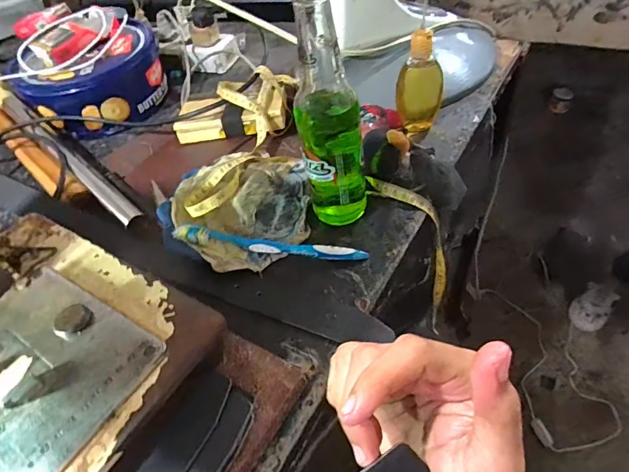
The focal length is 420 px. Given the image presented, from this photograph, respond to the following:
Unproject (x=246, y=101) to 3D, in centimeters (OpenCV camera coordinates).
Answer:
(-7.8, -15.3, 48.3)

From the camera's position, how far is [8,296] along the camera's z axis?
35.7 centimetres

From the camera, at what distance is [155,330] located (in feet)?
1.007

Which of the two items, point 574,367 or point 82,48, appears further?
point 574,367

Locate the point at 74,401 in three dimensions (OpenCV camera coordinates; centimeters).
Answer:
(-15.7, 10.8, 27.7)

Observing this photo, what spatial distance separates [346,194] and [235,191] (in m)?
0.112

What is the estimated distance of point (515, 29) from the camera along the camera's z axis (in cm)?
58.4

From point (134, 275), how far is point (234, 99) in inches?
9.44

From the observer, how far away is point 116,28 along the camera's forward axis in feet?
1.868

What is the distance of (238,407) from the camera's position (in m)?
0.289

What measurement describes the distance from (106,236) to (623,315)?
1.164 metres

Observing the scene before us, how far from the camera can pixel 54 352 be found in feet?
1.009

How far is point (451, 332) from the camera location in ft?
3.695

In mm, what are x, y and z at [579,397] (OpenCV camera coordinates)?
(615, 375, 985)

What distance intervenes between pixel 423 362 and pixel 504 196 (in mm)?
1185

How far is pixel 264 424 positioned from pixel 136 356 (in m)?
0.099

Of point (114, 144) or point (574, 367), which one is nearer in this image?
point (114, 144)

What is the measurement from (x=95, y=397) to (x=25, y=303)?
5.04 inches

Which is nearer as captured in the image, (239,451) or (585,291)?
(239,451)

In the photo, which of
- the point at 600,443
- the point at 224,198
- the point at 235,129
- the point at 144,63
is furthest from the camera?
the point at 600,443

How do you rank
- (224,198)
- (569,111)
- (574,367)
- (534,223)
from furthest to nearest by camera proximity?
(569,111) > (534,223) > (574,367) > (224,198)

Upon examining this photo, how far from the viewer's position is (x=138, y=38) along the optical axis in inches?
22.45

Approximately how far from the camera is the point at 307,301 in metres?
0.369
